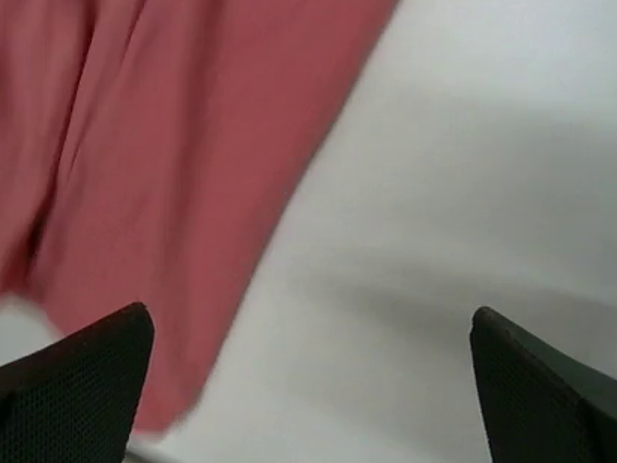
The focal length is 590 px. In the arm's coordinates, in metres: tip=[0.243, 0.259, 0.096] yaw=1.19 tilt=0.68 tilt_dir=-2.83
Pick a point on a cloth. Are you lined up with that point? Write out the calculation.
Cloth: pixel (143, 50)
Spot straight below the gripper: (420, 224)
Gap right in the picture ≈ -0.118 m
Gap up in the picture ≈ 0.057 m
Picture right, in the arm's axes = (cos(yaw), sin(yaw)) = (cos(1.19), sin(1.19)) = (0.372, 0.928)
Picture up, in the arm's axes = (-sin(yaw), cos(yaw)) = (-0.928, 0.372)
Move = gap right * picture right + gap up * picture up = -0.118 * (0.372, 0.928) + 0.057 * (-0.928, 0.372) = (-0.097, -0.088) m
Target = tip + move = (0.243, 0.259) + (-0.097, -0.088) = (0.146, 0.171) m
Length of the move = sqrt((-0.097)^2 + (-0.088)^2) = 0.131 m
Lined up (within 0.02 m)? 0.131 >= 0.02, so no
